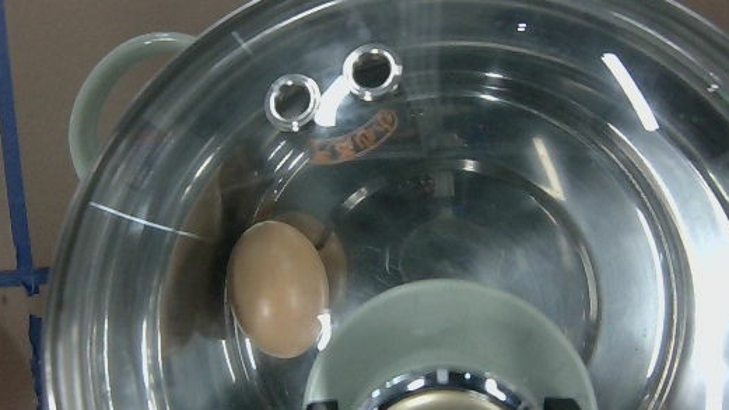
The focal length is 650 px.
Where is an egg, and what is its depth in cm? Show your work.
Position in the image: (279, 291)
Edge pixels: (277, 221), (277, 356)
Apparent size = 356 - 221 = 135 px
Actual size: about 5.5 cm
Depth = focal length * actual size / apparent size = 650 * 5.5 / 135 = 26.5 cm
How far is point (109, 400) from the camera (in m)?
0.210
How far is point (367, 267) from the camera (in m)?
0.286
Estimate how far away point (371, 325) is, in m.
0.159
